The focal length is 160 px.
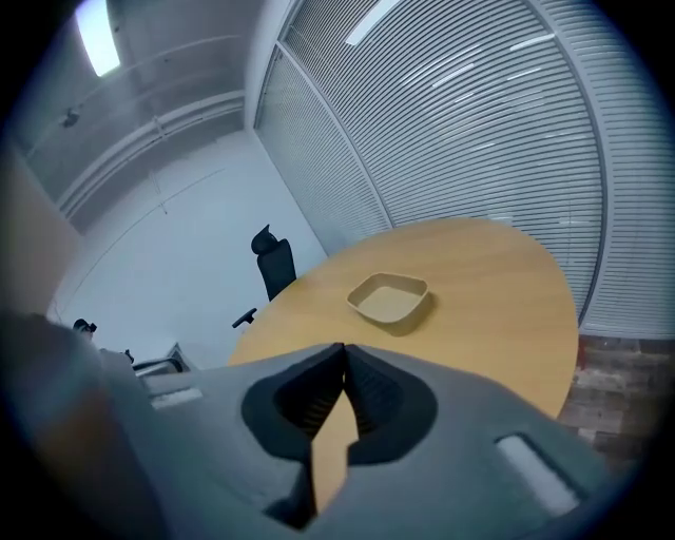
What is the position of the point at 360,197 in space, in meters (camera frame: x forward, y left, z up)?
(1.161, -0.163, 0.546)

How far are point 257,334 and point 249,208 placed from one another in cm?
172.6

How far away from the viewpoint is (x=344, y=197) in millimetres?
1283

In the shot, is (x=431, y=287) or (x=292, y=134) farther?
(x=292, y=134)

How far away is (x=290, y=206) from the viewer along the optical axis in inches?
75.83

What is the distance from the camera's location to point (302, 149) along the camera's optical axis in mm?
1271

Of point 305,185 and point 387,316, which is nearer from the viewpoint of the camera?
point 387,316

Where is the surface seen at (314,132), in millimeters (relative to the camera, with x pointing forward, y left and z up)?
(1045, 194, 1096)

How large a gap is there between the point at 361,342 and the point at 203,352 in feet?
7.62

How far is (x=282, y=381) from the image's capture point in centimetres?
6.0

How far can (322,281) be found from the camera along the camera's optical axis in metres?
0.76

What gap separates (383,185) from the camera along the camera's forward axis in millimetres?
948

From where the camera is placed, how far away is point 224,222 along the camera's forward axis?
162.9cm

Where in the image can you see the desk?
(495, 284)

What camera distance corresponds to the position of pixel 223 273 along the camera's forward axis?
1640 millimetres

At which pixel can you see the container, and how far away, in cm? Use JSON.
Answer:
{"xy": [388, 297], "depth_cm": 40.5}

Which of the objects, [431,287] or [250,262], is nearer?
[431,287]

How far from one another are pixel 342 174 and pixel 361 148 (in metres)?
0.29

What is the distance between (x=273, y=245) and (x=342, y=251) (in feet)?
1.97
